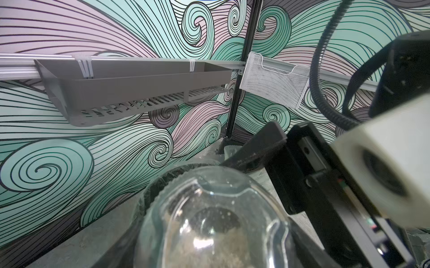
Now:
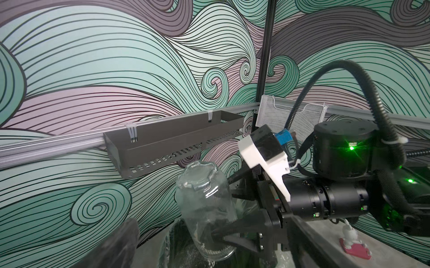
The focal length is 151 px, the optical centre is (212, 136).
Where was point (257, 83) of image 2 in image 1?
[245, 39]
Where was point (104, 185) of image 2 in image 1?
[50, 142]
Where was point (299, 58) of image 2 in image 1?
[294, 11]
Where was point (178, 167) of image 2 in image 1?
[153, 127]
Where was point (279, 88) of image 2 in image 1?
[268, 47]
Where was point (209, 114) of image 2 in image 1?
[191, 63]
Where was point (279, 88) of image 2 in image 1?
[267, 47]
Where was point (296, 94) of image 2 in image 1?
[284, 55]
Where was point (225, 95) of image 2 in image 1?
[209, 44]
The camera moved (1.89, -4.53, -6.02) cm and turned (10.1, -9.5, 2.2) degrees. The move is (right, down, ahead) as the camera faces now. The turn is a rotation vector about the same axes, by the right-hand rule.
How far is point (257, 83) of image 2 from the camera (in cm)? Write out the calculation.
Same point in image 1: (245, 39)
Lens distortion: small, but non-square pixels can throw off triangulation
Estimated depth: about 79.9 cm
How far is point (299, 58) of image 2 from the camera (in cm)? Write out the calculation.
Same point in image 1: (294, 11)
Lens distortion: small, but non-square pixels can throw off triangulation
Estimated depth: about 67.4 cm
